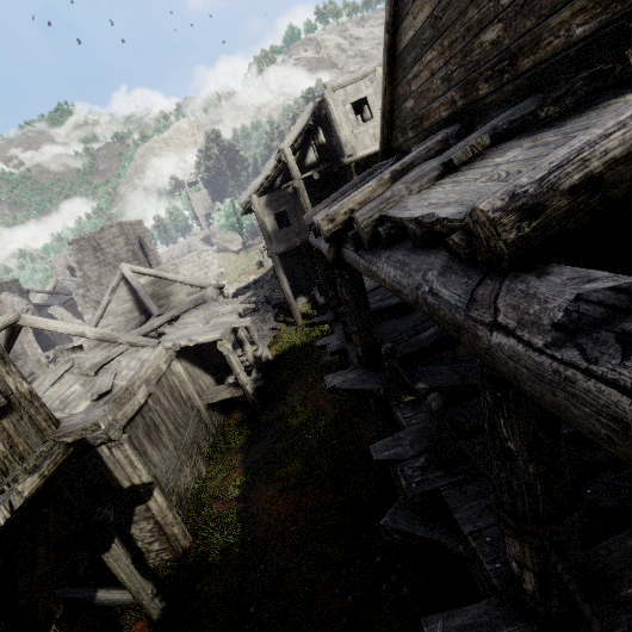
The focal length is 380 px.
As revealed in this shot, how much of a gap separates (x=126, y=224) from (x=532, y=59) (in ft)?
106

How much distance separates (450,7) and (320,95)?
1230 cm

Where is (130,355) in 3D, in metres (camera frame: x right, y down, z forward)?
(-6.62, 1.40, 13.28)

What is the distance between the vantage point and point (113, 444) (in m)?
9.84

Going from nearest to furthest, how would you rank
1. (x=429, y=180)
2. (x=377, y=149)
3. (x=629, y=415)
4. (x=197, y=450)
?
1. (x=629, y=415)
2. (x=429, y=180)
3. (x=197, y=450)
4. (x=377, y=149)

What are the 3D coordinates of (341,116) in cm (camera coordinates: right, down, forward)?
(103, -828, 1561)

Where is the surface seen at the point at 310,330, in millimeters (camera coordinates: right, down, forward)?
(-329, 758, 20341)

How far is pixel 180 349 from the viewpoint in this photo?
1539 cm

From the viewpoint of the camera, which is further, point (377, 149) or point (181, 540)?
point (377, 149)

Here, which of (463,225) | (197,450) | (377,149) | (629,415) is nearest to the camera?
(629,415)

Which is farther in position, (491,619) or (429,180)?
(429,180)

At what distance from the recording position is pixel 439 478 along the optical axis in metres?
4.00

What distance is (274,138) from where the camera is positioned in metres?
68.3

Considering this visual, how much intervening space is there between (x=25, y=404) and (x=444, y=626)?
476 cm

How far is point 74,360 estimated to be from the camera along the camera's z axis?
12.3 m

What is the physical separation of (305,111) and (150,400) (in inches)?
558

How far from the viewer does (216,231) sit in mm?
58667

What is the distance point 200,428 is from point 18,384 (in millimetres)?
10964

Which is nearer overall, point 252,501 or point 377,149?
point 252,501

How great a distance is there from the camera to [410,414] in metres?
5.18

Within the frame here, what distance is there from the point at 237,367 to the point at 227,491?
15.4 ft

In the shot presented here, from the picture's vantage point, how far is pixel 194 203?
6688 cm

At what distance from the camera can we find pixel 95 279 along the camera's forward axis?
2959 cm
